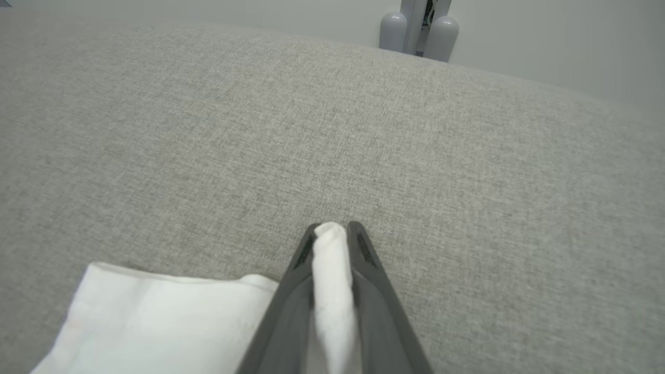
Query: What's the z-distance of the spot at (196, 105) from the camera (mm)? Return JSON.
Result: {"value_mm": 131}
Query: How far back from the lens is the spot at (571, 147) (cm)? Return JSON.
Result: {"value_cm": 11.0}
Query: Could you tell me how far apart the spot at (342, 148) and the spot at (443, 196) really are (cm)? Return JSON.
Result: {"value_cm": 4.7}
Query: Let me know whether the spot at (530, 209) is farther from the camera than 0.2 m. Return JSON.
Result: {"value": false}
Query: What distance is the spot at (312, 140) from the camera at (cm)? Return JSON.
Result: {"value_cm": 11.6}
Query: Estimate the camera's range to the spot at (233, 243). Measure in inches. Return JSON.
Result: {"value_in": 3.8}
